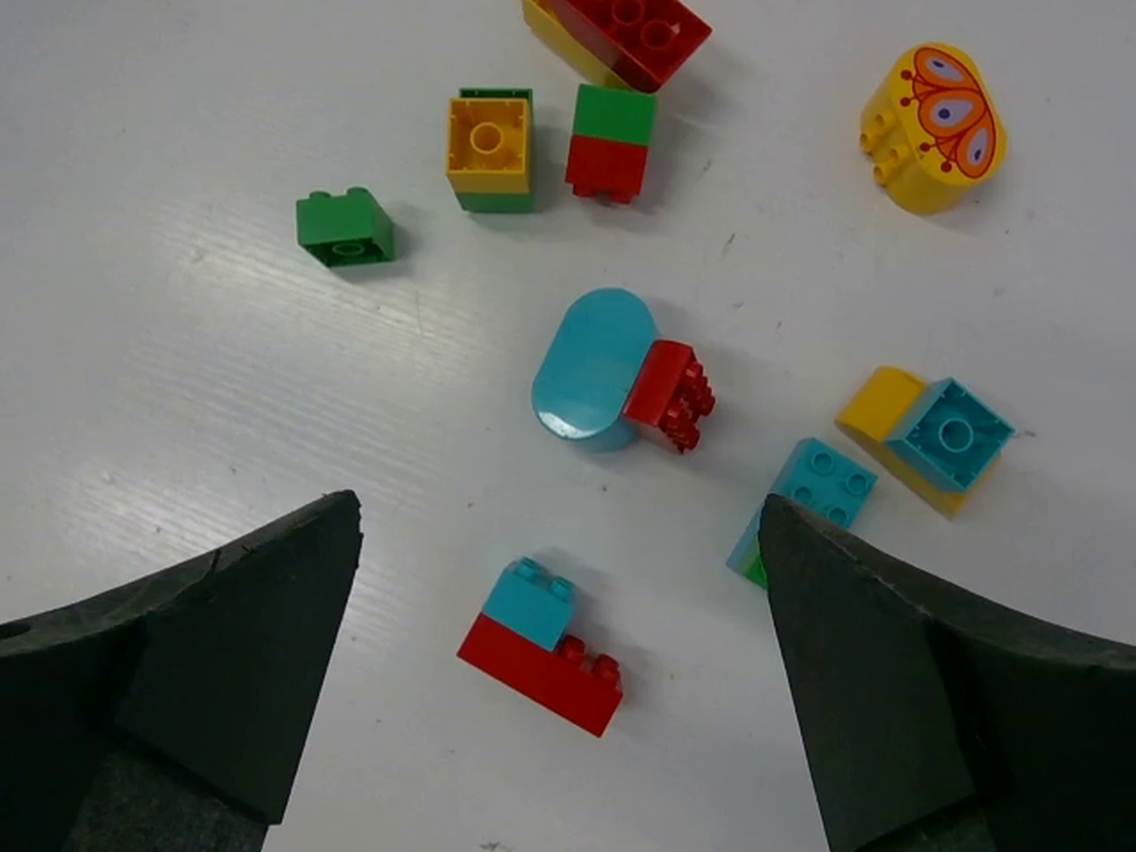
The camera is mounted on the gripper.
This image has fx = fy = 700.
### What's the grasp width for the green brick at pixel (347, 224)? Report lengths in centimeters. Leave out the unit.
4.0

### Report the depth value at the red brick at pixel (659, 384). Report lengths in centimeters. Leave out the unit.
25.4

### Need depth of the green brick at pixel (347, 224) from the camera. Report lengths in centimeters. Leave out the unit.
28.3

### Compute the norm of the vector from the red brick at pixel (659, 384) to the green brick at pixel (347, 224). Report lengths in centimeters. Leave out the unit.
14.4

